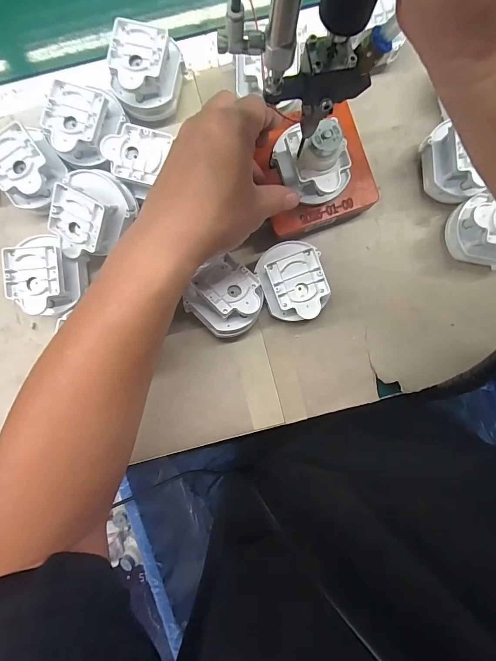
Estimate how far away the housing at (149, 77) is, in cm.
29.2
